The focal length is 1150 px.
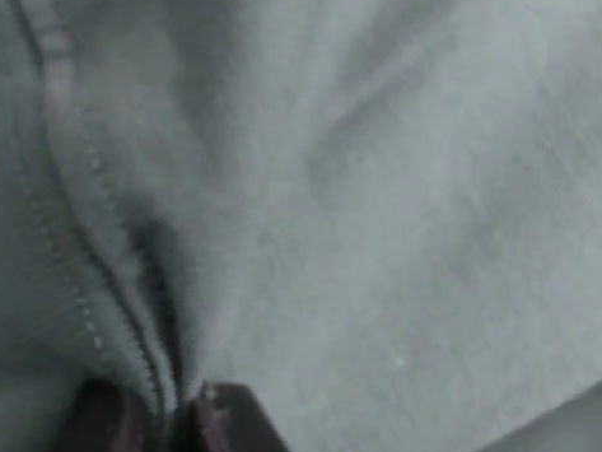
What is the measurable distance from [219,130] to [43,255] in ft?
0.076

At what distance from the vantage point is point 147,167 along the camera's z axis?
0.119 meters

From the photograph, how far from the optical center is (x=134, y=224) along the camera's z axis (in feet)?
0.380

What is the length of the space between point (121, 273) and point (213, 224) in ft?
0.042

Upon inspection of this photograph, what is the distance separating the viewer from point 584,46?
178 millimetres

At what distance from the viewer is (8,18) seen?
0.116 m

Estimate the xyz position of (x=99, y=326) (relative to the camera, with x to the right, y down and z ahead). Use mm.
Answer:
(-20, 10, 112)

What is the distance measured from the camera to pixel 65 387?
0.117 m

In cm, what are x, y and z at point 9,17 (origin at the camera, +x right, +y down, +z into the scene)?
(-3.0, -2.2, 11.6)

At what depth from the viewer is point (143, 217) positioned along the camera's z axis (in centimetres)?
11.7

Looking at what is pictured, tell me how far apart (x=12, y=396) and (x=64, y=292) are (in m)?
0.014

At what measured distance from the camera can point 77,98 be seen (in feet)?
0.385

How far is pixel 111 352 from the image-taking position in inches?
4.39

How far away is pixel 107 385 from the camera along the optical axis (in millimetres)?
112

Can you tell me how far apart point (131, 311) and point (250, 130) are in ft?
0.084

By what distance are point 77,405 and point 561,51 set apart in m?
0.100

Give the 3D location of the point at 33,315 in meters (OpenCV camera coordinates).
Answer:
(-0.027, 0.009, 0.115)
